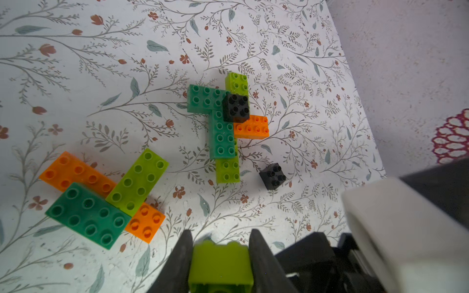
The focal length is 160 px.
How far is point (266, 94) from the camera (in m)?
0.34
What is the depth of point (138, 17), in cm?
26.2
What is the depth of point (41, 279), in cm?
16.5
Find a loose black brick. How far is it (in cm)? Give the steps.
Position in the image: (273, 176)
Edges: (263, 182), (282, 171)
Span in the image = √((282 - 263)² + (182 - 171)²) = 22 px
Physical span ≈ 3.8 cm
Distance = focal length × physical span / span in the image = 160 × 3.8 / 22 = 27.6 cm
